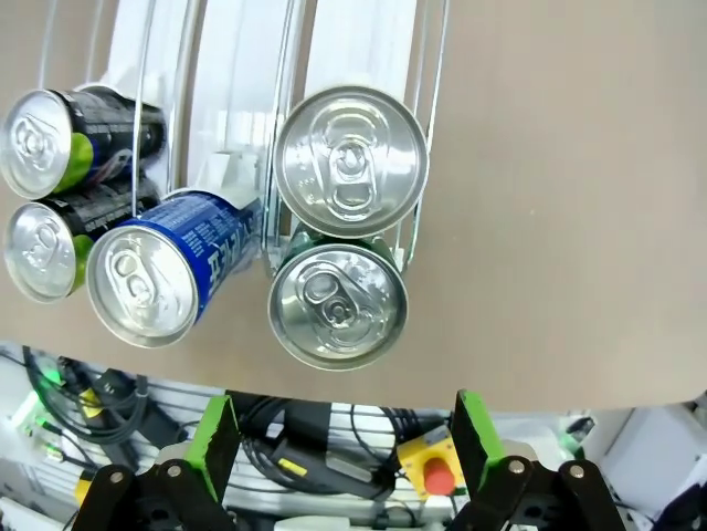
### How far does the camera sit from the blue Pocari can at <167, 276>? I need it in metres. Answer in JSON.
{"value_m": 0.139}

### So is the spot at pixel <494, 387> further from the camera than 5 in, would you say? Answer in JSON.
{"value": true}

